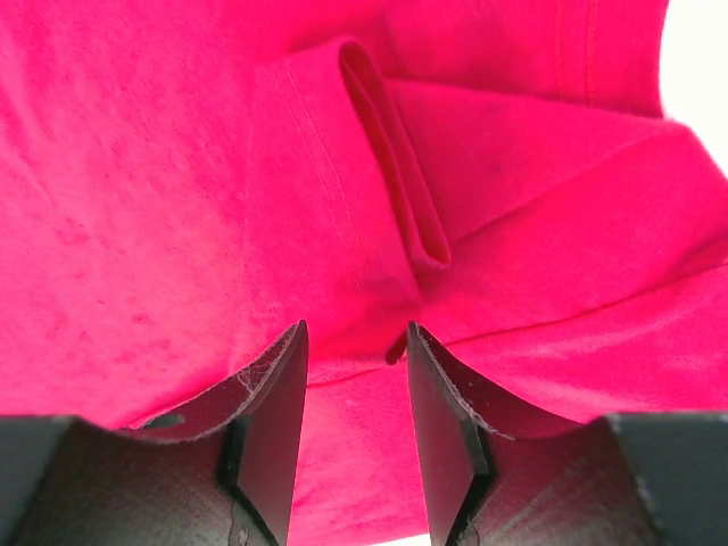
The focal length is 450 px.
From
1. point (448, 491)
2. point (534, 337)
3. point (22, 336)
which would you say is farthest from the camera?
point (22, 336)

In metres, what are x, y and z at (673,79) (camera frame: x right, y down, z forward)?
(0.088, -0.055, 0.124)

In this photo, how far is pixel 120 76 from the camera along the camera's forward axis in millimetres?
168

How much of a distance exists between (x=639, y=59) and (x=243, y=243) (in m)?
0.143

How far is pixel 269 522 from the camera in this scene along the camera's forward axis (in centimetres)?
8.7

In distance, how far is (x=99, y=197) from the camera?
0.635ft

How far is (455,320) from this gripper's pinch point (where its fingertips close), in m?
0.040

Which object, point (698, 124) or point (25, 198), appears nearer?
point (698, 124)

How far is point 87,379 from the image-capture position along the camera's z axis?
0.246 m

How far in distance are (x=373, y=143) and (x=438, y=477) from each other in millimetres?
100

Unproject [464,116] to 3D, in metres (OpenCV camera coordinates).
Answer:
(0.032, -0.049, 0.137)

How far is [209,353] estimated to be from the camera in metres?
0.213

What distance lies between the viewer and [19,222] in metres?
0.212

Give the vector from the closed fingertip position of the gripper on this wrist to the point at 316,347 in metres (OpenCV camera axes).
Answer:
(-0.016, 0.009, 0.032)

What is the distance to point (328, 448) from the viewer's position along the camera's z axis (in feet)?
0.709

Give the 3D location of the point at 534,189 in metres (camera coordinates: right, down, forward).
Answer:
(0.054, -0.027, 0.140)

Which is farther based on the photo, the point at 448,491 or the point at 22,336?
the point at 22,336

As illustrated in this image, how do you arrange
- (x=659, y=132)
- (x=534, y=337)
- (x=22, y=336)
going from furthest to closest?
(x=22, y=336), (x=534, y=337), (x=659, y=132)

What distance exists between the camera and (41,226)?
0.688 ft

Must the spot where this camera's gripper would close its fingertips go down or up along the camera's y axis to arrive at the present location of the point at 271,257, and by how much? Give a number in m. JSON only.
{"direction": "up", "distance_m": 0.027}

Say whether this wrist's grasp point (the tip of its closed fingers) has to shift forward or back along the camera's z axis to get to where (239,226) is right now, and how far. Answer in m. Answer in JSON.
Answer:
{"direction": "forward", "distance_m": 0.030}

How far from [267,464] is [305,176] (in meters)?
0.098

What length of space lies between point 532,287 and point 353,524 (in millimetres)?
163

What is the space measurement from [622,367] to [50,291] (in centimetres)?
26.3

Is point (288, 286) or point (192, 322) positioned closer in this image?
point (288, 286)

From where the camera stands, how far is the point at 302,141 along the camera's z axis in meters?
0.148

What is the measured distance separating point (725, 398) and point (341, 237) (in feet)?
0.472
